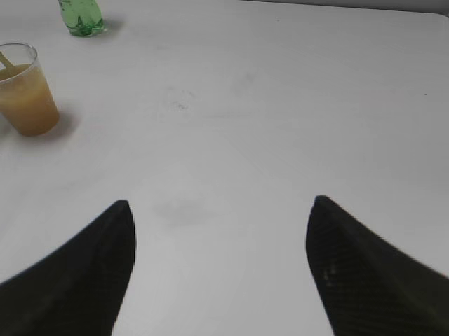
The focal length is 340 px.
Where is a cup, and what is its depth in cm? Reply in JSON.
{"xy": [27, 90], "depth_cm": 38.4}
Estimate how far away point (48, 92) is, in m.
0.417
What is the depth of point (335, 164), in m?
0.396
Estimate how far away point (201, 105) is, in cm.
46.2
